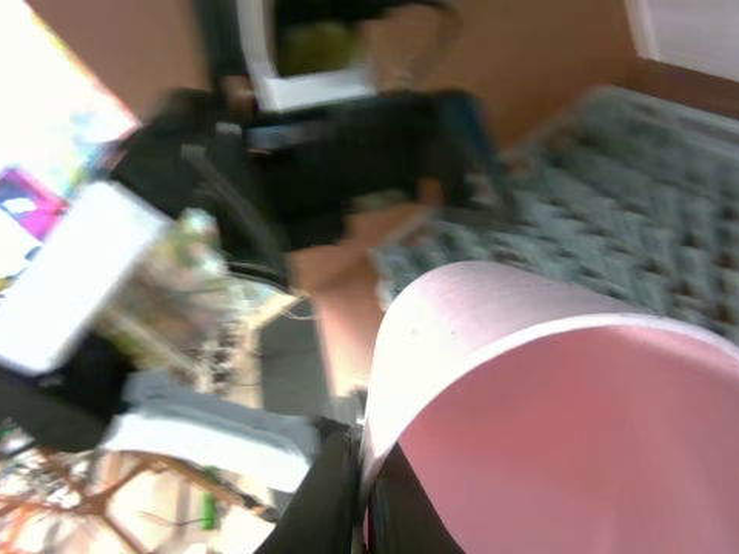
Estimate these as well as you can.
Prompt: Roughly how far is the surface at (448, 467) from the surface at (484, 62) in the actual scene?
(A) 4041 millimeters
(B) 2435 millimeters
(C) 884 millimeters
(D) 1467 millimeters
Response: C

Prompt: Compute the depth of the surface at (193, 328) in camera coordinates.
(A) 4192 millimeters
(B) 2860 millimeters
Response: B

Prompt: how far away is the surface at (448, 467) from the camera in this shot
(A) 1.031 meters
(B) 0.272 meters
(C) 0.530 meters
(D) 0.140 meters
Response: D

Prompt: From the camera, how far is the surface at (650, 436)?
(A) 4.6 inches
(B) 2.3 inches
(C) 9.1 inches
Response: A

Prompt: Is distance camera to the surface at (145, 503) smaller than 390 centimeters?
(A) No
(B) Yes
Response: B

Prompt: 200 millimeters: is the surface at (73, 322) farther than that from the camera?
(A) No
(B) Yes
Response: B

